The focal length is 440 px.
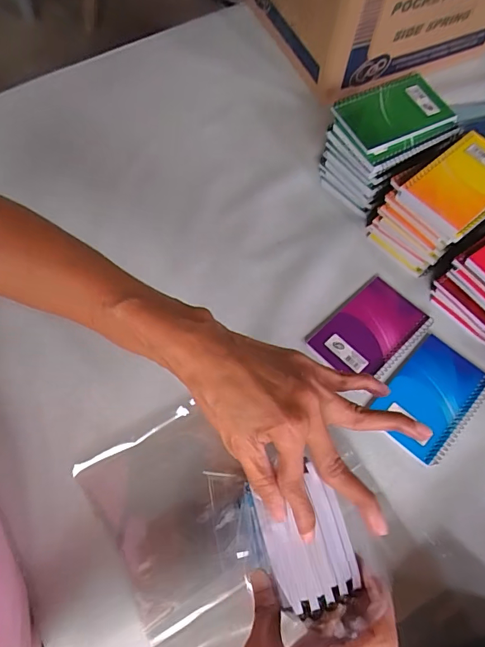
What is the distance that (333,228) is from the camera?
1.919 ft

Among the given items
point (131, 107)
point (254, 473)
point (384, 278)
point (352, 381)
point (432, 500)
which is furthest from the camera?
point (131, 107)

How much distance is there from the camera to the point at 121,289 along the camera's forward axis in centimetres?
28.4

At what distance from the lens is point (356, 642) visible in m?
0.260

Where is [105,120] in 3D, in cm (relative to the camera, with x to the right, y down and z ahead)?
(-21.4, -31.7, 70.9)

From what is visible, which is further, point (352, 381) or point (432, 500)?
point (432, 500)

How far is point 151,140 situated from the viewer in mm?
733

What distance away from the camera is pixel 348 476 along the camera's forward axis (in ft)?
0.890

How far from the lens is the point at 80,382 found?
0.475 meters

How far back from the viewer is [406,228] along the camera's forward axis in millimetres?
530

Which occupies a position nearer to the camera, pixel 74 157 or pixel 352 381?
pixel 352 381

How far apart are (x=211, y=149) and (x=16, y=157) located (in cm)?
32.4

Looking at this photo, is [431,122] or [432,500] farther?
[431,122]

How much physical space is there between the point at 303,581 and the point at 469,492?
244mm

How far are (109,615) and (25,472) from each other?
0.155m

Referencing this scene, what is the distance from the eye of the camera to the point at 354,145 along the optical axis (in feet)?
1.780

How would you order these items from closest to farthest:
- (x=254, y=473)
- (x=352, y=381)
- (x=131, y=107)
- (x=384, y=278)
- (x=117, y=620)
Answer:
(x=254, y=473), (x=352, y=381), (x=117, y=620), (x=384, y=278), (x=131, y=107)

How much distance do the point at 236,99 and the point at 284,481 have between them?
59.2cm

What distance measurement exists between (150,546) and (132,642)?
7.8 cm

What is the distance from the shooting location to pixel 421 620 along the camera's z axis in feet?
1.322

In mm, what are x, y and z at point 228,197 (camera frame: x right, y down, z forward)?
(-17, -162, 575)

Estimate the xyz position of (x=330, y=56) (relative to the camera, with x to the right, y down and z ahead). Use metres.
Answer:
(0.120, -0.362, 0.613)

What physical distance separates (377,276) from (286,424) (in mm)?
351
